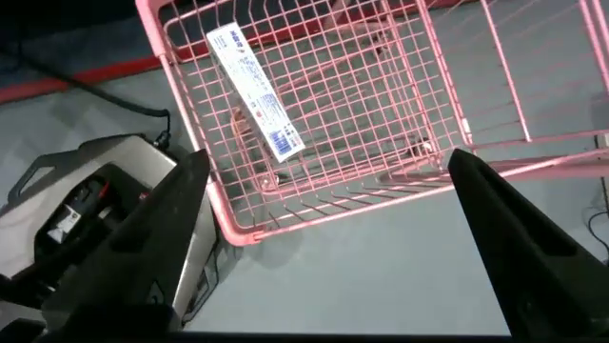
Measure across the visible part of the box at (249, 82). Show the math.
True size: about 19.7 cm
Edges: (219, 27), (291, 156)
Apparent size = sqrt((291 - 219)^2 + (156 - 27)^2) = 148 px
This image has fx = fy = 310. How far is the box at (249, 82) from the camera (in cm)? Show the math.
Depth = focal length * true size / apparent size = 310 * 19.7 / 148 = 41.3 cm
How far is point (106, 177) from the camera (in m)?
0.838
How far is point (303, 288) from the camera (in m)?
1.082
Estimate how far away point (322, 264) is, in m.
1.077
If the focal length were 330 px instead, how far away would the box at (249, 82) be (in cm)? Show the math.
Depth = focal length * true size / apparent size = 330 * 19.7 / 148 = 43.9 cm
